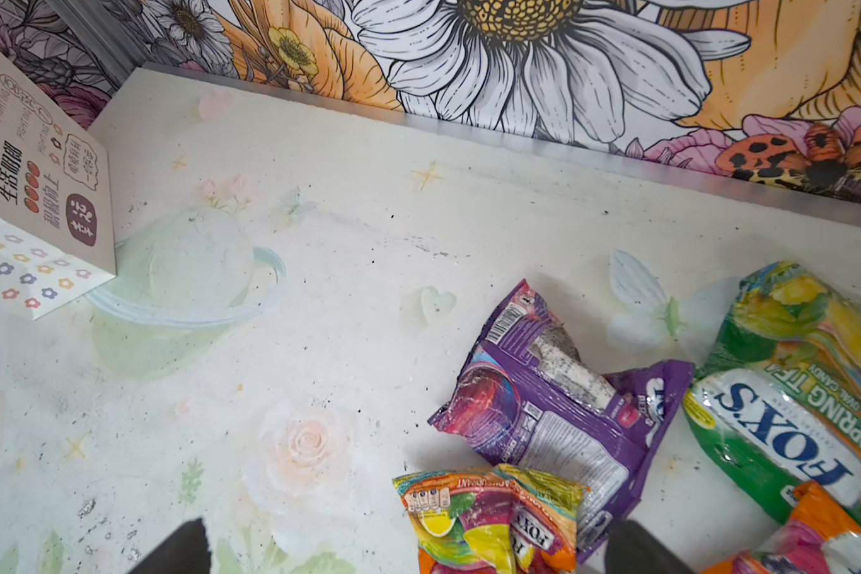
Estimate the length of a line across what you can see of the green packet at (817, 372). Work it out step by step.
True span ≈ 12.9 cm
Edges: (756, 500), (852, 301)
Apparent span = √((852 - 756)² + (500 - 301)²) = 221 px
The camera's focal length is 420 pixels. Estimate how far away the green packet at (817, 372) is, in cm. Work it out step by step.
Depth = focal length · true span / apparent span = 420 · 12.9 / 221 = 24.5 cm
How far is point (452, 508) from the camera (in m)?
0.274
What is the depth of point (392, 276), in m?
0.402
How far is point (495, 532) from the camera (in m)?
0.256
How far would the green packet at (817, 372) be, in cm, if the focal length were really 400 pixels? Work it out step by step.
Depth = focal length · true span / apparent span = 400 · 12.9 / 221 = 23.3 cm
